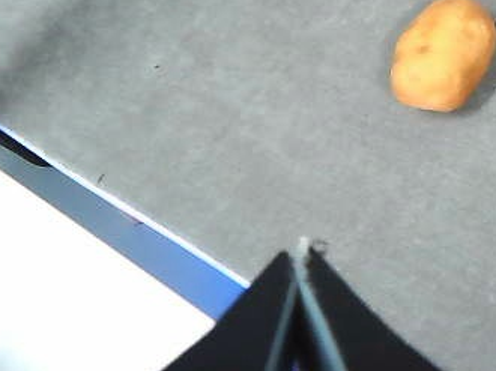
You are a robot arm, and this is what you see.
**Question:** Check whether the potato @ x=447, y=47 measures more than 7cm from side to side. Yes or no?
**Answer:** no

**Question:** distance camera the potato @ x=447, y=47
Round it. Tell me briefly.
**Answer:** Judging by eye, the potato @ x=447, y=47 is 45cm from the camera.

